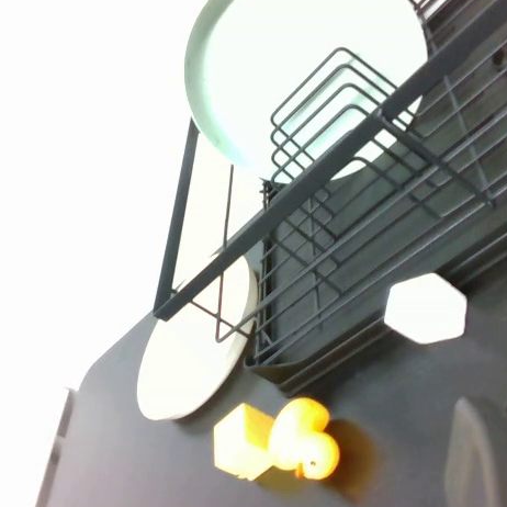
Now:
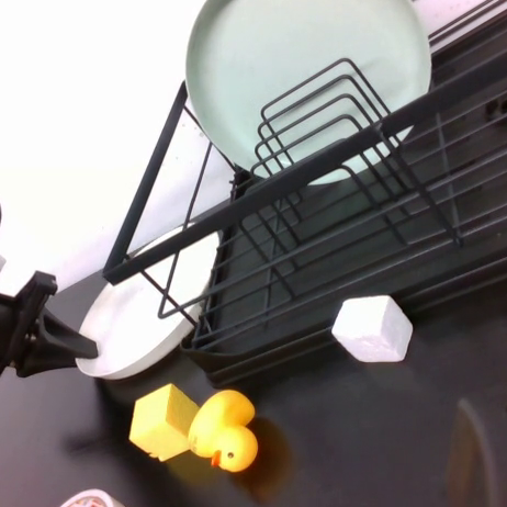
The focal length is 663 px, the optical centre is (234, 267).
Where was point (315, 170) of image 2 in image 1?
[329, 169]
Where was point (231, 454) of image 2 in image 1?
[313, 463]
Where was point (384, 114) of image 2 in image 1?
[390, 93]
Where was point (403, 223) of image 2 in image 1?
[432, 196]
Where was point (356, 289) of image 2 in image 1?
[400, 272]
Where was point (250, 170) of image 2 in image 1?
[271, 180]
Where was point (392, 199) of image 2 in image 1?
[415, 175]
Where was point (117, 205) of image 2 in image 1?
[158, 240]
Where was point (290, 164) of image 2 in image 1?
[310, 163]
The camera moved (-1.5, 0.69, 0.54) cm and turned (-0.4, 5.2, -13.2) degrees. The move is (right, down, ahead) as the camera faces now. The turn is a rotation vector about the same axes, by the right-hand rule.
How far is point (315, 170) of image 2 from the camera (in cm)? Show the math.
In image 1: (329, 169)
Lens distortion: small
Without the rotation = (329, 169) rotated by (0.4, -5.2, 13.2) degrees = (289, 183)
Shift in x = 289 − 315 = -26 px
Pixels from centre = 289 − 234 = 55 px
Depth = (focal length × move right − pixels from centre × move ahead) / shift = (663 × (-1.5) − 55 × 0.54) / (-26) = (-994.5 − 29.7) / (-26) = -1024.2 / (-26) = 39.4 cm
